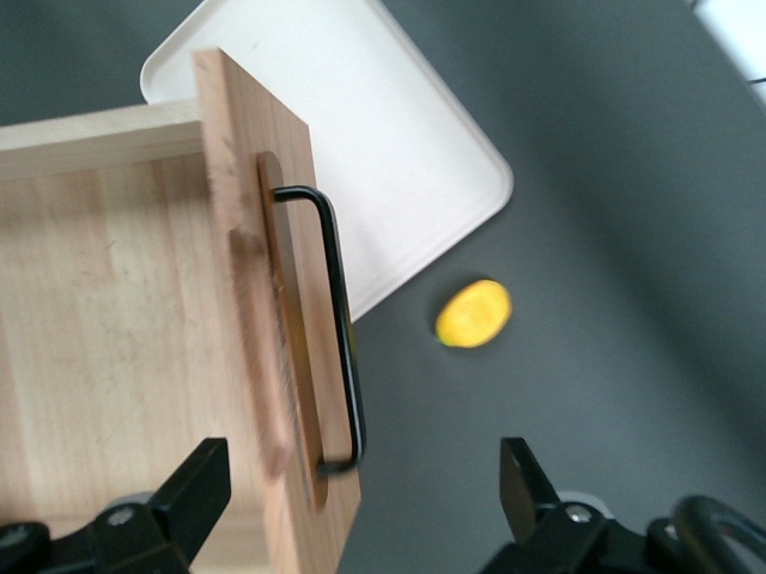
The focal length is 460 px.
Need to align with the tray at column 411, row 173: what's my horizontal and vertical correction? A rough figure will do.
32 mm to the right; 131 mm up

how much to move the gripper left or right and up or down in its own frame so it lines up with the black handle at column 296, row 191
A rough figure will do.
36 mm to the left; 90 mm up

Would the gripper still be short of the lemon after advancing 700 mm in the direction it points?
No

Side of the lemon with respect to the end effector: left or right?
Right

